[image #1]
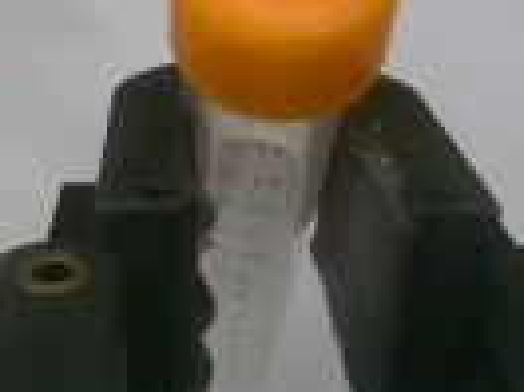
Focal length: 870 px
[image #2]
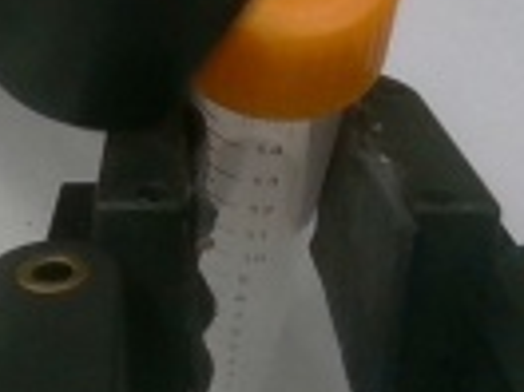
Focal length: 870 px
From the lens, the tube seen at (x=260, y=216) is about 4.0 inches away.
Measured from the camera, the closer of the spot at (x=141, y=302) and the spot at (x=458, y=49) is the spot at (x=141, y=302).
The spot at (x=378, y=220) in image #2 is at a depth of 3.2 inches.
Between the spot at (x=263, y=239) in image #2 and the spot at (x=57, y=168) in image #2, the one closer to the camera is the spot at (x=263, y=239) in image #2.
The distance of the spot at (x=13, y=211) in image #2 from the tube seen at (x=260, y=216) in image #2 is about 5.8 inches.
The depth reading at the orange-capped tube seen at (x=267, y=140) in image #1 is 2.8 inches.
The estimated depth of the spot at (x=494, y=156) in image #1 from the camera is 11.0 inches.
